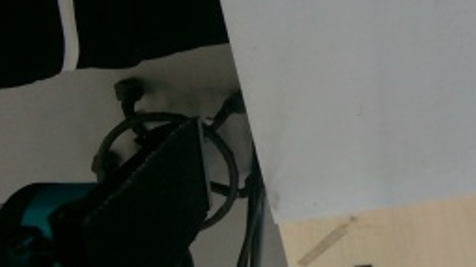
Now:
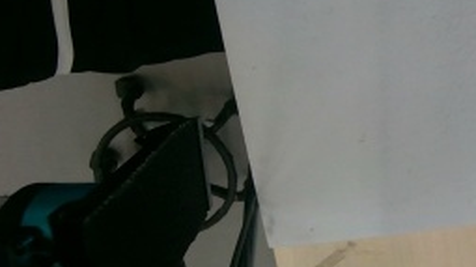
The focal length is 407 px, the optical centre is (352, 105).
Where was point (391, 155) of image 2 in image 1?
[388, 129]
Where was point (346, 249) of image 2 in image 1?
[348, 223]
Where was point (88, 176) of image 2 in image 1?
[90, 178]
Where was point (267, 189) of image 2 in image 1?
[272, 166]
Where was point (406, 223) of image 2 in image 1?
[404, 194]
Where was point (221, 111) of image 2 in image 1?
[220, 109]
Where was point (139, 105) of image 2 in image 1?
[139, 106]
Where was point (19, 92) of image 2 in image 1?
[19, 98]
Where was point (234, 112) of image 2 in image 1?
[233, 109]
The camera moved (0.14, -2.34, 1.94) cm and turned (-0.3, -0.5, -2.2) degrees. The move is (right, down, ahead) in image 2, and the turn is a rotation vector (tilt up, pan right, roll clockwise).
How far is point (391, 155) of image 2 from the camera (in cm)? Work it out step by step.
In image 1: (388, 129)
Lens distortion: small
With the camera's turn undone = (388, 129) rotated by (0.3, 0.5, 2.2) degrees = (391, 128)
Parallax in y = 128 - 155 = -27 px
Pixels from centre = 128 - 105 = 23 px
Depth = (focal length * move down - pixels from centre * move ahead) / parallax = (407 * (-2.34) - 23 * 1.94) / (-27) = (-952.38 - 44.62) / (-27) = -997 / (-27) = 36.9 cm
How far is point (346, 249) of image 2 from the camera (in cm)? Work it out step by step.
In image 1: (348, 223)
Lens distortion: small
With the camera's turn undone = (348, 223) rotated by (0.3, 0.5, 2.2) degrees = (347, 221)
Parallax in y = 221 - 249 = -28 px
Pixels from centre = 221 - 105 = 116 px
Depth = (focal length * move down - pixels from centre * move ahead) / parallax = (407 * (-2.34) - 116 * 1.94) / (-28) = (-952.38 - 225.04) / (-28) = -1177.42 / (-28) = 42.1 cm
